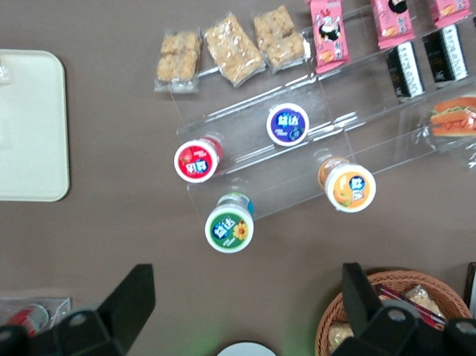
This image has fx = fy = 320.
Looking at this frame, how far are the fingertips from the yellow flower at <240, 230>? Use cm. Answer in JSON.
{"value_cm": 21.4}
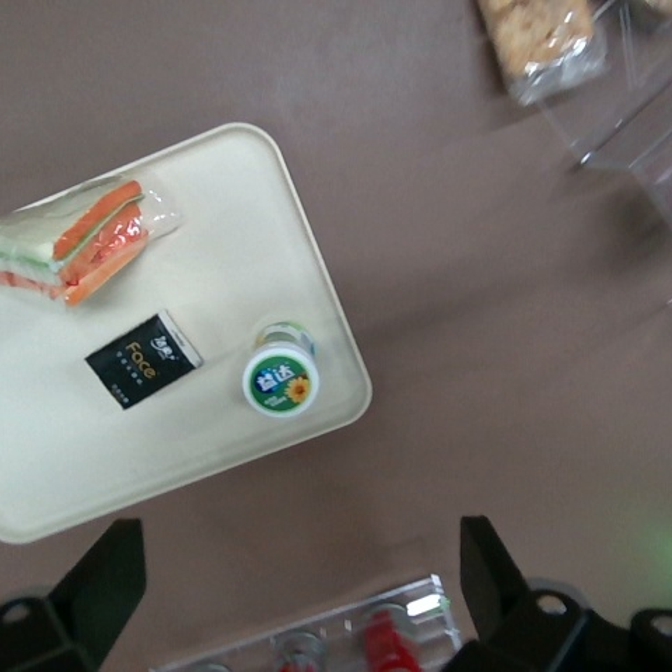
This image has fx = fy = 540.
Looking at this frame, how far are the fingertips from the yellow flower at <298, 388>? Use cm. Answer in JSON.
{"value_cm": 23.5}
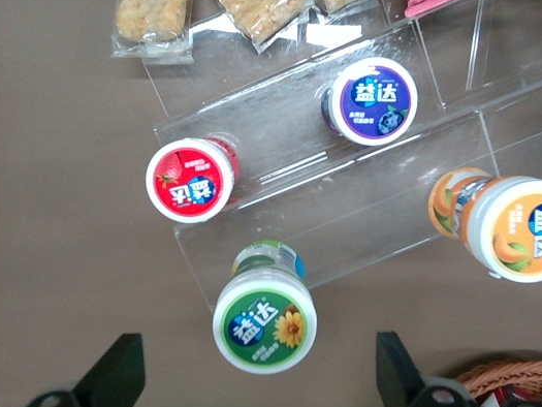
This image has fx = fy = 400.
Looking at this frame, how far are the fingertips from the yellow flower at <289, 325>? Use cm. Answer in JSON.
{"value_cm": 5.4}
